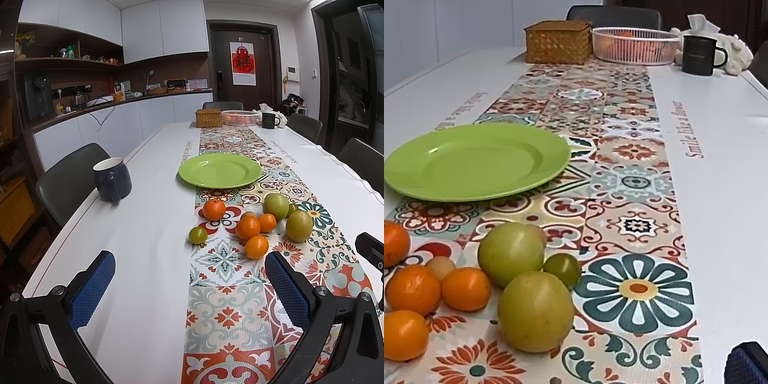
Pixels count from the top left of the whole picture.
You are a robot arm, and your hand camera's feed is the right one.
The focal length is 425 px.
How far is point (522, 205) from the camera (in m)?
0.425
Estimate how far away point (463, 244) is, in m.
0.368
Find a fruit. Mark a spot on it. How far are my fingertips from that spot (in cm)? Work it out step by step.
Where the fingertips would meet: pixel (554, 335), depth ≈ 12.9 cm
Fruit: pixel (470, 289), depth ≈ 28.3 cm
Ahead = object depth − fingertip depth = 28.3 − 12.9 = 15.4 cm
Right of the fingertips ≈ -5.6 cm
Down from the fingertips ≈ 1.1 cm
Straight-line distance = √(ahead² + right² + down²) = √(15.4² + (-5.6)² + 1.1²) = 16.4 cm
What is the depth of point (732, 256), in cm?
34.7
